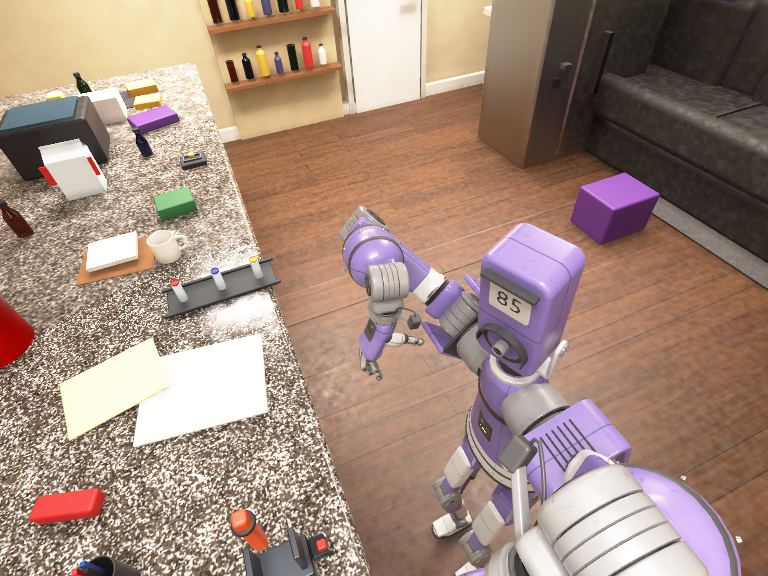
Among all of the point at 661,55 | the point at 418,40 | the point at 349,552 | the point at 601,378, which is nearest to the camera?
the point at 349,552

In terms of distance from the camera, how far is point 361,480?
2.067 metres

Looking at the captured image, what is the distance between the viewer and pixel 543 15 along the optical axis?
309.8cm

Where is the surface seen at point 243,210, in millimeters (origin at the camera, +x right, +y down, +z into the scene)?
(-556, -307, 1710)

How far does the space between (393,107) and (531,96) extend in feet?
6.428

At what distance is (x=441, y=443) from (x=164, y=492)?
1482mm

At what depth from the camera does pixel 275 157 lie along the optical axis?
14.204 ft

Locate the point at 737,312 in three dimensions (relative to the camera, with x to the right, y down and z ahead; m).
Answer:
(2.173, 0.151, 2.657)

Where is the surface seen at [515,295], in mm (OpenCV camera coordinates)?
(185, 11, 607)

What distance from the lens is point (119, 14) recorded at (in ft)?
12.003

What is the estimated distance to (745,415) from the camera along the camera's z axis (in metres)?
2.194

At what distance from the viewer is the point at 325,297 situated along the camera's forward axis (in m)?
2.930

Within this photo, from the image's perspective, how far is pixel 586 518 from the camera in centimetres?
24.7

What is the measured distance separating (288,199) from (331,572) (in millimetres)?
3321

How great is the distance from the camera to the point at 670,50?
3.697m

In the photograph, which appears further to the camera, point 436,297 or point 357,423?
point 357,423

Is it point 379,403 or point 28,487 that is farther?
point 379,403

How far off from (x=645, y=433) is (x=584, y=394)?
32.1 centimetres

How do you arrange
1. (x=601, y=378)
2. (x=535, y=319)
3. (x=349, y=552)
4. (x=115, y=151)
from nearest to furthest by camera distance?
(x=535, y=319) → (x=349, y=552) → (x=115, y=151) → (x=601, y=378)

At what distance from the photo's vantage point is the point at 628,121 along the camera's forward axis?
3448mm

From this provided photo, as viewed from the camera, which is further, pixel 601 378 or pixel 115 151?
pixel 601 378

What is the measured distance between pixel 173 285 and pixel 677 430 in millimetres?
2378

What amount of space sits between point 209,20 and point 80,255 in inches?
128.04
